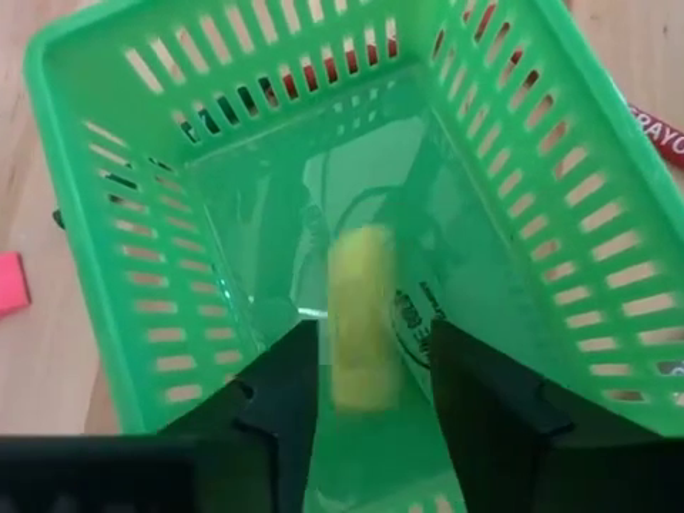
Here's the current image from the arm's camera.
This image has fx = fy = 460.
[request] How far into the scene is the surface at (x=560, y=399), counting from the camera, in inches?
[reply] 2.7
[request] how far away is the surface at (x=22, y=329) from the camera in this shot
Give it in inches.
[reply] 6.0
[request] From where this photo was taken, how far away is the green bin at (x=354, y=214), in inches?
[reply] 5.8
